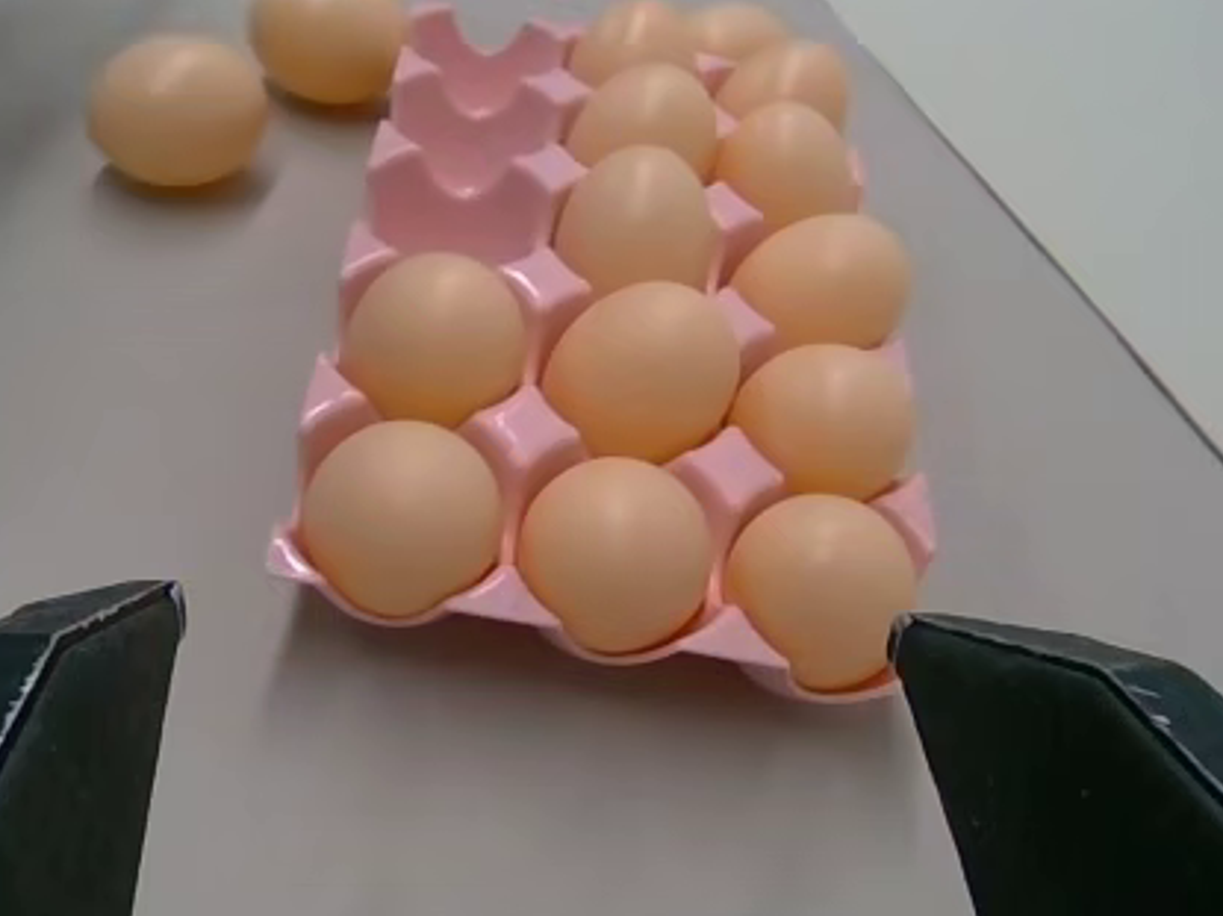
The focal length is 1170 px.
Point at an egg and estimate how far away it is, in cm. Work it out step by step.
Location: (614, 534)
Edges: (560, 479), (681, 626)
Span in pixels = sqrt((681 - 560)^2 + (626 - 479)^2) = 190 px
Actual span ≈ 3.7 cm
Distance from the camera = focal length * actual span / span in pixels = 1170 * 3.7 / 190 = 22.8 cm
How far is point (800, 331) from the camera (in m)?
0.28
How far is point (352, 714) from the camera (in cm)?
23.4
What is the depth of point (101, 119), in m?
0.31
